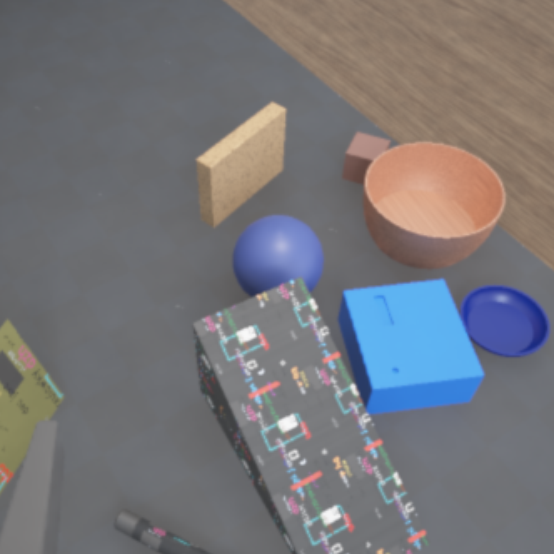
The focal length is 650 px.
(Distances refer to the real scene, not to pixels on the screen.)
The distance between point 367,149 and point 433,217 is 3.4 inches.
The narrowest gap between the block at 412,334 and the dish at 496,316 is 0.5 inches.
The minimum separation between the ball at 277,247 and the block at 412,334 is 0.9 inches.
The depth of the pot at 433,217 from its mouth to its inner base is 1.9 inches.
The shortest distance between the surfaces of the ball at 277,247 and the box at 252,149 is 2.0 inches.
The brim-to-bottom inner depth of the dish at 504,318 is 0.4 inches.
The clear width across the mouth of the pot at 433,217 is 4.3 inches.
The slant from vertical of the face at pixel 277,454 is 62 deg.
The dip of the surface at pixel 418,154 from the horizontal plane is 87 deg.
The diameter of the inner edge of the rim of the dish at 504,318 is 2.5 inches.
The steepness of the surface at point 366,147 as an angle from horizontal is 1 deg.
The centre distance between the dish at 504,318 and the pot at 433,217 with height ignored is 4.5 inches.
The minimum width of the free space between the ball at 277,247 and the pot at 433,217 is 2.1 inches.
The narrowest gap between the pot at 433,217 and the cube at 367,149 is 0.3 inches.
